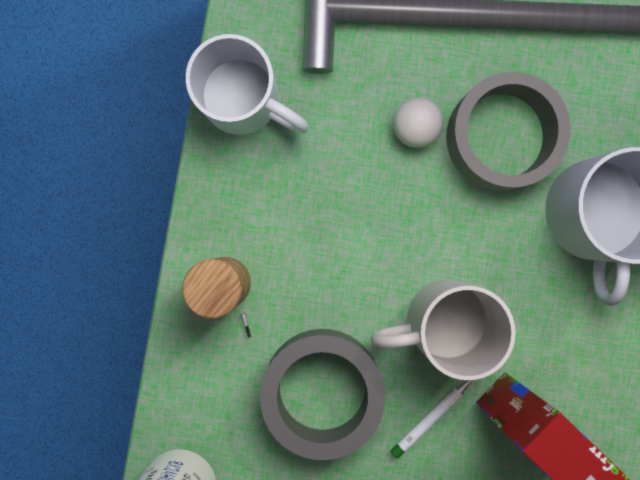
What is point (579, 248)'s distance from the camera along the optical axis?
0.668m

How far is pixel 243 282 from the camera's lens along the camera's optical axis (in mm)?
648

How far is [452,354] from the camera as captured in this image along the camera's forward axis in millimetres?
711

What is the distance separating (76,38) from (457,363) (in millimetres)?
1048

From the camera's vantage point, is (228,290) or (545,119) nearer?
(228,290)

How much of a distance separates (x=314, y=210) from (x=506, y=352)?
21.1 cm

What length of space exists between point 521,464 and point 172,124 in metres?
0.939

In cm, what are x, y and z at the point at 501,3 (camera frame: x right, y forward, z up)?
(15.6, 69.1, 20.4)

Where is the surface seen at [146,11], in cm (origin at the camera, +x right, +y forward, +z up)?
(-31.1, 143.5, 40.9)

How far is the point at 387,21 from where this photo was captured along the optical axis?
0.695 meters

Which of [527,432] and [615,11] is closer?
[527,432]

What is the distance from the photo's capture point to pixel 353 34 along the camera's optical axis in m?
0.714

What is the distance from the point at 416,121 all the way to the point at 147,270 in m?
0.872

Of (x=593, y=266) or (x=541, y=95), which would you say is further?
(x=593, y=266)

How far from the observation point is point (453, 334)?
71.1 centimetres

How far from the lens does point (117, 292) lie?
143.6cm

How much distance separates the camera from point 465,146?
66.6 centimetres

